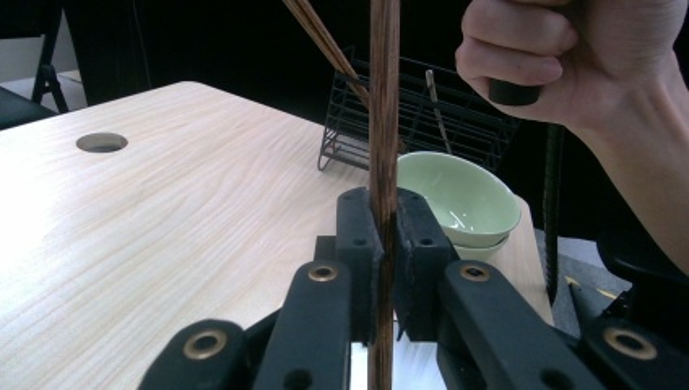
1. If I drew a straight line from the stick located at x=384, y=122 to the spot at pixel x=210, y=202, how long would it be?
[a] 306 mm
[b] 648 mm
[a]
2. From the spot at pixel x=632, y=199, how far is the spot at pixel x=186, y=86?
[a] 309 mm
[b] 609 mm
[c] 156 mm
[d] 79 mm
[b]
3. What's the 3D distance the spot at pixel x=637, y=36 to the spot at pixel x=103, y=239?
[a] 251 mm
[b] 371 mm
[b]
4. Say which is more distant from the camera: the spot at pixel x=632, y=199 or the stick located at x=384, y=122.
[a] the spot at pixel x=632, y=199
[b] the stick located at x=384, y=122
[a]
